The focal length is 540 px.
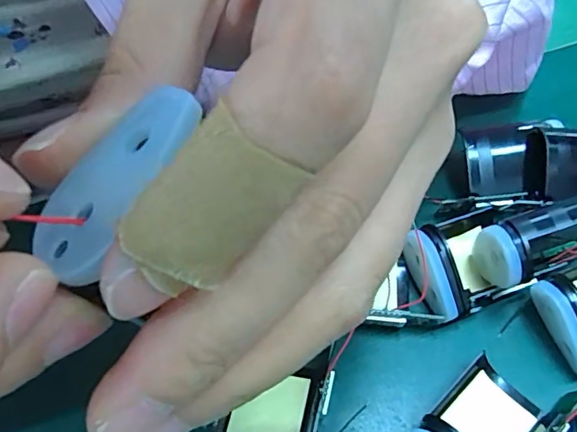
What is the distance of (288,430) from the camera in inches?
7.00

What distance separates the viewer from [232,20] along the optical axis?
0.114m

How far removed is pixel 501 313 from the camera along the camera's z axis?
199mm

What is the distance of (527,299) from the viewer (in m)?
0.198

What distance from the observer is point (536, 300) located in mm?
192

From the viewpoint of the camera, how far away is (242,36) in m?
0.115

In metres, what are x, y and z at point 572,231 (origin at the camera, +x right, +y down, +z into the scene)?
(0.110, 0.007, 0.203)

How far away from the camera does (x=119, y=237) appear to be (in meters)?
0.071

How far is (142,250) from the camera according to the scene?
7.1 cm

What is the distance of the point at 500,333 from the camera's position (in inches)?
7.66
